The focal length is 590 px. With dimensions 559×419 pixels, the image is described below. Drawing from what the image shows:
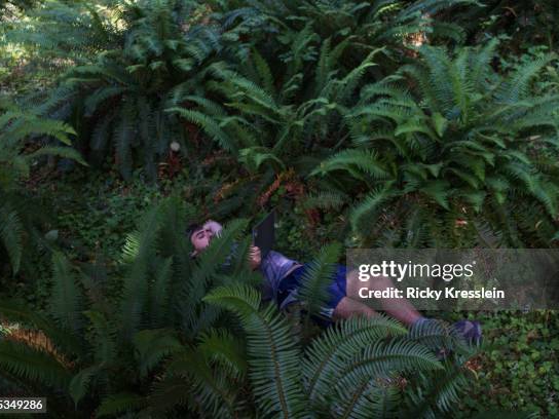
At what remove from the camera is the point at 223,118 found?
489 centimetres

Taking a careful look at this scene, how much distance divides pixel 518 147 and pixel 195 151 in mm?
2723

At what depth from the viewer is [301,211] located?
181 inches

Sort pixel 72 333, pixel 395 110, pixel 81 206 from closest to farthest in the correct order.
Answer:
pixel 72 333 → pixel 395 110 → pixel 81 206

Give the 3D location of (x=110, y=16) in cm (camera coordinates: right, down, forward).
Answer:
(-195, -222, 681)

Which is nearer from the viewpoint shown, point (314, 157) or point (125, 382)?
point (125, 382)

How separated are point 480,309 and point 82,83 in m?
3.94

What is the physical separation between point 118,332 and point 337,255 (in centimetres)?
136

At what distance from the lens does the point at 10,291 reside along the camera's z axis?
15.2 feet

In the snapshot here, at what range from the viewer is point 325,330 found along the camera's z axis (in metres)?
3.73

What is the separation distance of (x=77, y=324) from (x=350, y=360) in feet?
5.55

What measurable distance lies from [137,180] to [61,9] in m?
1.89

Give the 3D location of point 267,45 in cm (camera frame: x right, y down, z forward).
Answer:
(-11, -154, 554)

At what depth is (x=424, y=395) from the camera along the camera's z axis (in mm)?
3021

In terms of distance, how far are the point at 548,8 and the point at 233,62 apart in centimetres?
313

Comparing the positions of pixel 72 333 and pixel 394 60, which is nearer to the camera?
pixel 72 333

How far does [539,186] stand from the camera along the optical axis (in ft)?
13.2

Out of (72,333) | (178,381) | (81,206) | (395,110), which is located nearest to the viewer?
(178,381)

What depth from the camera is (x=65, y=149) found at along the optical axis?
4.63m

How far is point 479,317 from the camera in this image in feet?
13.0

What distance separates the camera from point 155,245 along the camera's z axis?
3945 millimetres

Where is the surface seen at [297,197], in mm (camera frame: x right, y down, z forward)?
(142, -93, 4619)

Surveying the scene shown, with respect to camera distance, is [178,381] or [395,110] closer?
[178,381]
